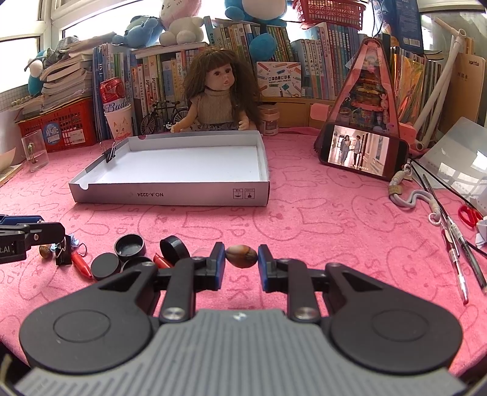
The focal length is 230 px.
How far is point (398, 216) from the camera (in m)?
0.252
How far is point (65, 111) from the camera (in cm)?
51.4
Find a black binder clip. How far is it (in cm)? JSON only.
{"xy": [63, 249], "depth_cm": 18.4}
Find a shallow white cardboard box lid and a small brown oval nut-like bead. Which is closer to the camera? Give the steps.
Shallow white cardboard box lid: at (215, 168), depth ≈ 38.5 cm
Small brown oval nut-like bead: at (240, 256), depth ≈ 13.1 cm
Compare the depths: 13.1 < 38.5
Answer: small brown oval nut-like bead
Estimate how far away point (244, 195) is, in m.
0.279
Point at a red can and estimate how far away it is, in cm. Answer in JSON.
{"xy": [112, 90], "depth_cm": 46.6}
